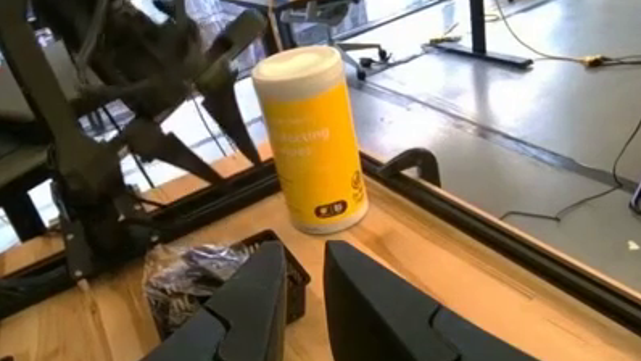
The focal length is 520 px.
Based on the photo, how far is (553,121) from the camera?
253.4cm

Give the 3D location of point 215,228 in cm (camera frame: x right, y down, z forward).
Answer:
(-15.0, 6.7, 72.9)

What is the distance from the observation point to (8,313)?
25.12 inches

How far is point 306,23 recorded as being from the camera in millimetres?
3446

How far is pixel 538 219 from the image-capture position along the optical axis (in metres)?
1.963

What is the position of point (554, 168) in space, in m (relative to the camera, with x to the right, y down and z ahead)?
(0.934, -0.051, 2.216)

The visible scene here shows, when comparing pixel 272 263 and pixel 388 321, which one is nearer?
pixel 388 321

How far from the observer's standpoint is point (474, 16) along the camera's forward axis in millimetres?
3282

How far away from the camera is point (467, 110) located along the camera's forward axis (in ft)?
9.247

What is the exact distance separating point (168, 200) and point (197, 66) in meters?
0.468

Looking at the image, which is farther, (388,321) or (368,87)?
(368,87)

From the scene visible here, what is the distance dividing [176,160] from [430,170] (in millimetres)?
425

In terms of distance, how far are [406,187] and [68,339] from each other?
46.1cm

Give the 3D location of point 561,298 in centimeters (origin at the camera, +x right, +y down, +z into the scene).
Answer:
(22.1, 11.0, 51.4)

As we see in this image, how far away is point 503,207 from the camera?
6.772ft

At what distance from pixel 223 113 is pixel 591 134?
232.9 centimetres

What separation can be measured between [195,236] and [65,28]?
0.410 m

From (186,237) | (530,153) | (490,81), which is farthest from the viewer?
(490,81)

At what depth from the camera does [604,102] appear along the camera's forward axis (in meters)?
2.596

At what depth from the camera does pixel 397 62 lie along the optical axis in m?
3.607

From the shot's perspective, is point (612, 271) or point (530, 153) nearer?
point (612, 271)

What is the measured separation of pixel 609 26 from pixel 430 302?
3815 millimetres

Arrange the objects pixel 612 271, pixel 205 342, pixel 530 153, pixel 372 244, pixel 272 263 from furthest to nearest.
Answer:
pixel 530 153
pixel 612 271
pixel 372 244
pixel 272 263
pixel 205 342
